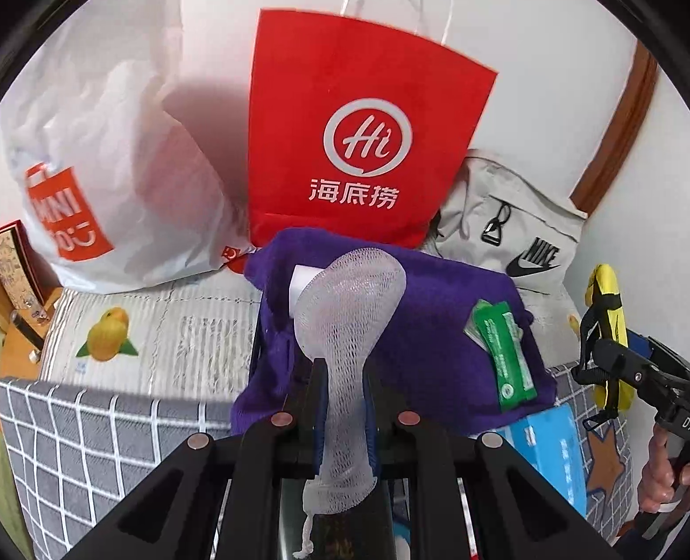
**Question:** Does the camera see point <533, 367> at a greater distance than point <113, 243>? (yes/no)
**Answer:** yes

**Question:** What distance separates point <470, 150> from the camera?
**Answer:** 318 mm or so.

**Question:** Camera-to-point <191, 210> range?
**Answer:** Its depth is about 218 mm.

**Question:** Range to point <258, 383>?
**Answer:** Roughly 186 mm.

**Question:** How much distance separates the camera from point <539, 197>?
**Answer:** The depth is 322 mm.

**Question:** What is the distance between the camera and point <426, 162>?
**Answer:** Somewhere near 260 mm.

